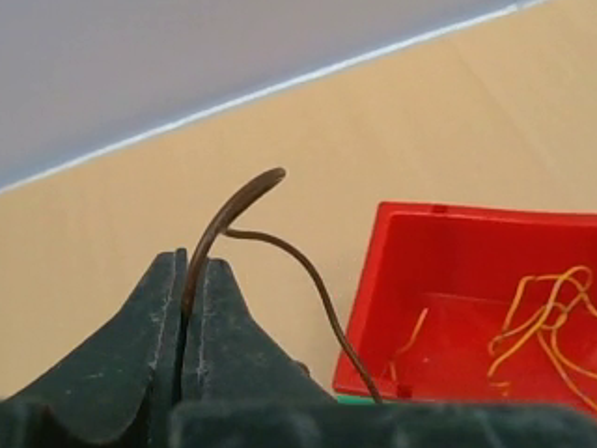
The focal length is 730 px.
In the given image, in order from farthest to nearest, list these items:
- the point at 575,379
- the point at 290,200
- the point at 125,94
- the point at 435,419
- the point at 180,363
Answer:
the point at 125,94, the point at 290,200, the point at 575,379, the point at 180,363, the point at 435,419

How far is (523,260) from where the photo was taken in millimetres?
417

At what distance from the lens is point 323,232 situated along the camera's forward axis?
51.8cm

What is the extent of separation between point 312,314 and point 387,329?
0.08 metres

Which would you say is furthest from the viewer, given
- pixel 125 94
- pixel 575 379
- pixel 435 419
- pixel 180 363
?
pixel 125 94

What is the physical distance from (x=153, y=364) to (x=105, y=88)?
524mm

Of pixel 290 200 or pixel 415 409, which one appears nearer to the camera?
pixel 415 409

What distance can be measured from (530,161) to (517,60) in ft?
0.35

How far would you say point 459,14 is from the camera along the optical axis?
622mm

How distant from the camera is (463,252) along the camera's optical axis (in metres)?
0.43

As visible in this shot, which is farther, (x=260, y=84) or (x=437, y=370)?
(x=260, y=84)

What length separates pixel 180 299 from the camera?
0.375 ft

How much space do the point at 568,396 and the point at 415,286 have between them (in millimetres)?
101

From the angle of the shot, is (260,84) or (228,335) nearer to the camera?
(228,335)

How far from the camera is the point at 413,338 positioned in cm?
44.4

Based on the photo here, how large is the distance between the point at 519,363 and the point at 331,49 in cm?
30.8

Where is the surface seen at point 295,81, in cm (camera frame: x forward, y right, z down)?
(62.3, -0.3, -12.2)

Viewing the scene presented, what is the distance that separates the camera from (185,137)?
61.1cm

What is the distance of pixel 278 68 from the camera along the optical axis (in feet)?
2.01

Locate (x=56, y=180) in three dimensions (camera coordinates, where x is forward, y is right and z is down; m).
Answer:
(0.610, -0.208, -0.037)

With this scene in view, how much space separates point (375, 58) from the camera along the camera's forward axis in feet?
2.04

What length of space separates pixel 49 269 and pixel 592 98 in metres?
0.42

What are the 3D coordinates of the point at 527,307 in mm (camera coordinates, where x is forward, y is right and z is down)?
(444, 132, 48)
